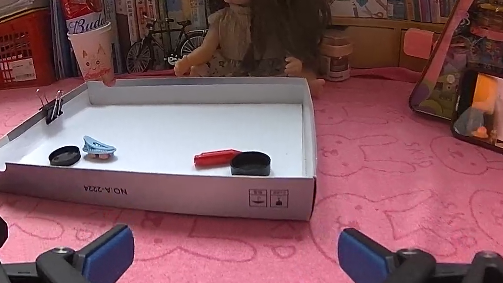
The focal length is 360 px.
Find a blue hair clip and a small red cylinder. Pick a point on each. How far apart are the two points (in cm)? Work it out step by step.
Blue hair clip: pixel (98, 146), depth ≈ 33.2 cm
Small red cylinder: pixel (213, 158), depth ≈ 31.3 cm
Offset across the image ≈ 11.5 cm
Depth offset = 33.2 − 31.3 = 1.9 cm
Straight-line distance = √(offset across the image² + depth offset²) = √(11.5² + 1.9²) = 11.7 cm
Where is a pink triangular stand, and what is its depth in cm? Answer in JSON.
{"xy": [493, 31], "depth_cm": 31.4}
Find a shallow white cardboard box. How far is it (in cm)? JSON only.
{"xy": [148, 196], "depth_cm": 25.1}
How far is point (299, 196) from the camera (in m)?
0.234
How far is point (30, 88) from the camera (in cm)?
61.6
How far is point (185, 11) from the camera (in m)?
0.606
